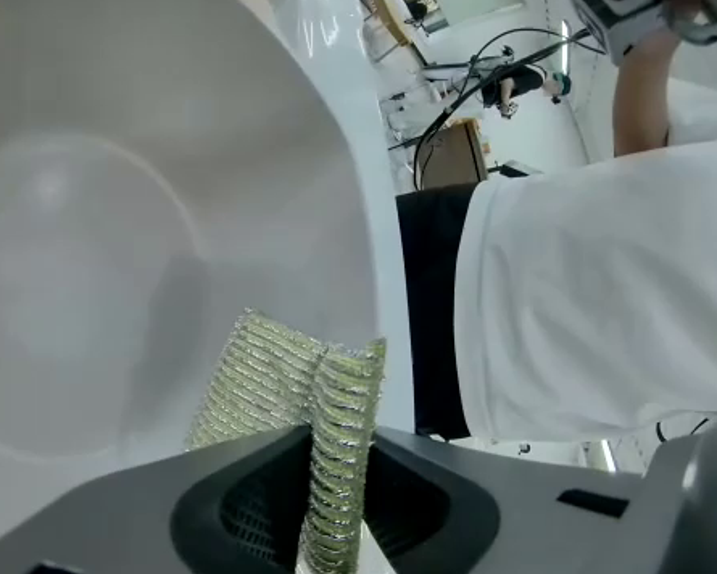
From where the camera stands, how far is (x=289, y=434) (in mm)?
78

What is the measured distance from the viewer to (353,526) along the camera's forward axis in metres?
0.07

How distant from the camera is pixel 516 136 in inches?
124.03

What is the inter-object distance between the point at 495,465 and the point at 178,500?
88 millimetres

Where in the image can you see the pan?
(49, 250)

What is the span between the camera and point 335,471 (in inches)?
2.87

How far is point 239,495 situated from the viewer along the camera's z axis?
4.9cm

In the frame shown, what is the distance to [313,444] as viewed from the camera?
0.08 m

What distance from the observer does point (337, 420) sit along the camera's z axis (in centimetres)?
7.8

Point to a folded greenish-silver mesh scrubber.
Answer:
(308, 395)

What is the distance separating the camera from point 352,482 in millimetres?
72

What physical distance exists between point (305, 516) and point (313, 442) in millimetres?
38

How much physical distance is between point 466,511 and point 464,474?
0.01 m

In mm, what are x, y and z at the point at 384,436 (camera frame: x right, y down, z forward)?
(10, 53, 78)

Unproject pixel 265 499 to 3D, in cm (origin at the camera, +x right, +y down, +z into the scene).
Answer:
(-2.9, 6.8, 5.8)
